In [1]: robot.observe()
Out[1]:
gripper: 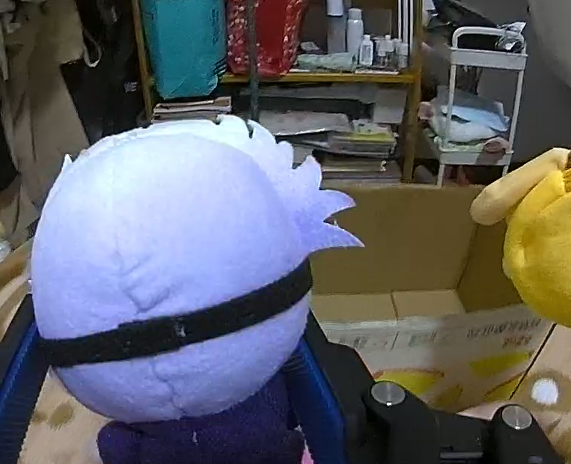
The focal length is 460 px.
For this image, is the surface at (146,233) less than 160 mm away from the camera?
yes

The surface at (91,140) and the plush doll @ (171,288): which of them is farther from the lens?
the surface at (91,140)

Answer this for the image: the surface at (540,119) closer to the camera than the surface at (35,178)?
no

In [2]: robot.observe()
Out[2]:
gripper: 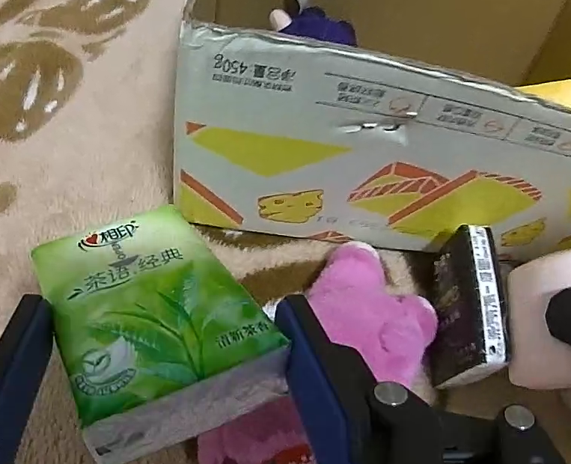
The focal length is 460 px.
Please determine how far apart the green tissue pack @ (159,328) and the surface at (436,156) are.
121 mm

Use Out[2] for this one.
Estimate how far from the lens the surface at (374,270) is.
203 mm

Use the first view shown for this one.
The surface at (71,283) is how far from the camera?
81 mm

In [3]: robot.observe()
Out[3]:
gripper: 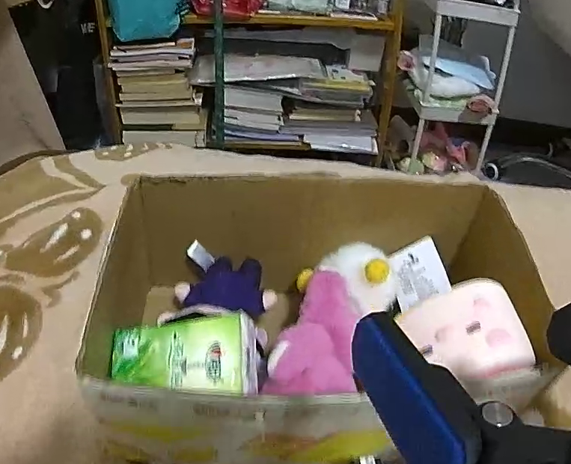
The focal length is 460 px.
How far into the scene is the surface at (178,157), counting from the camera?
517 mm

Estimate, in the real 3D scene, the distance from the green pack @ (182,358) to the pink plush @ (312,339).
70 mm

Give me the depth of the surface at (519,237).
266 mm

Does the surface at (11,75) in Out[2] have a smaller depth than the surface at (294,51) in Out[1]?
yes

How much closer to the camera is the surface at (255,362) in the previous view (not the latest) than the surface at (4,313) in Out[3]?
221 mm

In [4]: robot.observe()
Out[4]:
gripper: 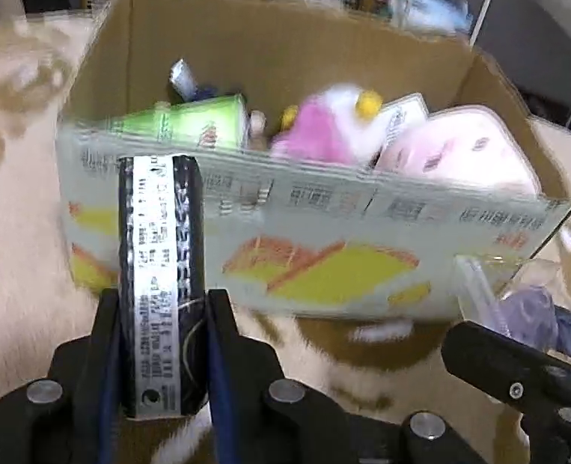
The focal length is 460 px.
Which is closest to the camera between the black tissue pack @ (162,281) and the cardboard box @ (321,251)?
the black tissue pack

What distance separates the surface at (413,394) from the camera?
246 mm

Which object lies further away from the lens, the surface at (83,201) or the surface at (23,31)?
the surface at (23,31)

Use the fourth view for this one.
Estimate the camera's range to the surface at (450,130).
209 mm

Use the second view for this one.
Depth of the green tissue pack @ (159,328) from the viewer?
107 mm

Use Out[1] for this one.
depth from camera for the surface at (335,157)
1231 mm

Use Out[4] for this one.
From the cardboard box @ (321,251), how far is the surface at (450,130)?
85 mm

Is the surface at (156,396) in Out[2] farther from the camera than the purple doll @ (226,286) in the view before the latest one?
no

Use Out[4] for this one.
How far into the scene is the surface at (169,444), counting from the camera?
195 mm

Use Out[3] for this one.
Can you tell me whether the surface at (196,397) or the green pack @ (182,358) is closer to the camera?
the surface at (196,397)

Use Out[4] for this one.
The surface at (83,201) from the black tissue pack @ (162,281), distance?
89 mm

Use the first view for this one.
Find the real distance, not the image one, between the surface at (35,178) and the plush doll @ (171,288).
1139 mm

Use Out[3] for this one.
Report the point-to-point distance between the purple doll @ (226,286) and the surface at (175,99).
845 mm

